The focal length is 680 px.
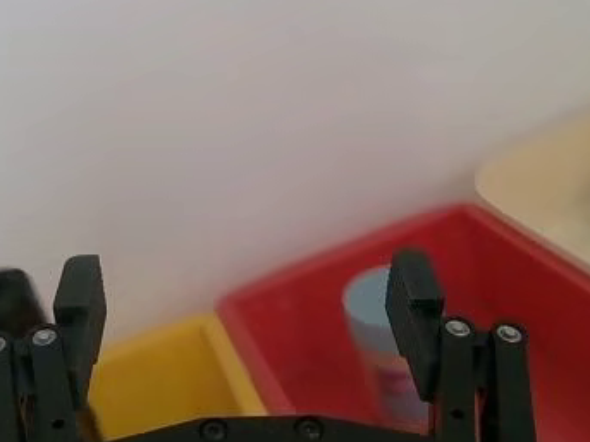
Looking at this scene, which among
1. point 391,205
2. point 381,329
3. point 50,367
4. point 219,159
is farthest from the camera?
point 391,205

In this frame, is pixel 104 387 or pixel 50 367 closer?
pixel 50 367

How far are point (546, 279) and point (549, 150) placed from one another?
5.70 inches

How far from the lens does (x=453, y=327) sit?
15.7 centimetres

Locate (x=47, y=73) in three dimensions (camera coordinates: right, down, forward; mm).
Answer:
(-132, -79, 347)

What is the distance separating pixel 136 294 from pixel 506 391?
30.6cm

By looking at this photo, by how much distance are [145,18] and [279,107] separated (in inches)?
3.98

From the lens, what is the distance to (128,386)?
0.39 meters

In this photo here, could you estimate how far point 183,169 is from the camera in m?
0.40

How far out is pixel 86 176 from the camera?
1.236 ft

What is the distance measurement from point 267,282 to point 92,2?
19.7cm

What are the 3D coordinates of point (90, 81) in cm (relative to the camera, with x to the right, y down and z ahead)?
(-11.2, -7.7, 35.9)

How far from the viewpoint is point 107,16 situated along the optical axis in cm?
35.1

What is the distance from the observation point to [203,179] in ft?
1.35

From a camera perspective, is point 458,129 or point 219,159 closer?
point 219,159

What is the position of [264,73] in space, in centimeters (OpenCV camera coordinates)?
(-1.9, -9.0, 40.6)

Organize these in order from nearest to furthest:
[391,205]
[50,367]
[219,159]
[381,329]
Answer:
[50,367]
[381,329]
[219,159]
[391,205]

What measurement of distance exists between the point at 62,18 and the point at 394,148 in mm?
237

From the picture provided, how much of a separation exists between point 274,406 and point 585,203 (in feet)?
1.04

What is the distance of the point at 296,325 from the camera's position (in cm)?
43.1

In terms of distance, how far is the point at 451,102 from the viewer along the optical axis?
480 mm

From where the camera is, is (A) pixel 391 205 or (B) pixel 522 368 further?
(A) pixel 391 205

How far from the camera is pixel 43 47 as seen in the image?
1.121 feet
